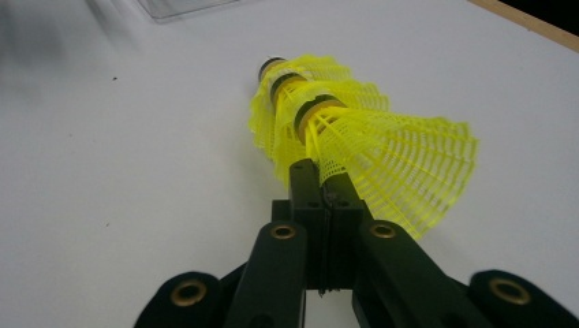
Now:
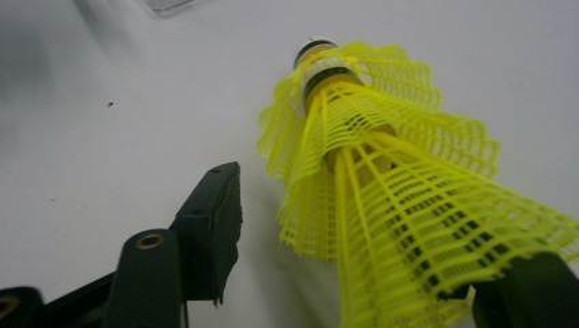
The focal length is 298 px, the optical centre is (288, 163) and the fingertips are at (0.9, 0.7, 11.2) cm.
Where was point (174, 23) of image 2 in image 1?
[168, 29]
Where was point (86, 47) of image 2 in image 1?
[95, 38]
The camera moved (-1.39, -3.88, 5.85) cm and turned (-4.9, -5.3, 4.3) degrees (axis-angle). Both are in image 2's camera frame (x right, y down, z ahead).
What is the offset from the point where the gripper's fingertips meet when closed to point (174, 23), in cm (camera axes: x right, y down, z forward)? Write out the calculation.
Same point in image 1: (168, 29)
Lens distortion: small, but the point shifts too little to triangulate reliably
Depth ~ 20.5 cm
Right of the camera ~ -8.0 cm
Down from the camera ~ -9.7 cm
From the fingertips = (right, down, depth) - fingertips = (-8.0, -9.7, 20.5) - (0.9, 0.7, 11.2) = (-8.9, -10.4, 9.3) cm
Would closing now pinch that exact spot? no
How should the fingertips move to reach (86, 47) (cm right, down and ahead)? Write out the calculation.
Same point in image 1: (95, 38)
Lens distortion: small
Without the rotation = (95, 38) rotated by (4.9, 5.3, -4.3) degrees = (116, 29)
Shift in x = 116 - 86 = 30 px
Pixels from centre = 116 - 288 = -172 px
Depth = (focal length * move right - pixels from centre * move ahead) / shift = (298 * (-1.39) - (-172) * 5.85) / 30 = (-414.22 - (-1006.2)) / 30 = 591.98 / 30 = 19.7 cm
Right of the camera ~ -13.6 cm
Down from the camera ~ -7.8 cm
From the fingertips = (right, down, depth) - fingertips = (-13.6, -7.8, 19.7) - (0.9, 0.7, 11.2) = (-14.5, -8.5, 8.5) cm
Would closing now pinch that exact spot? no
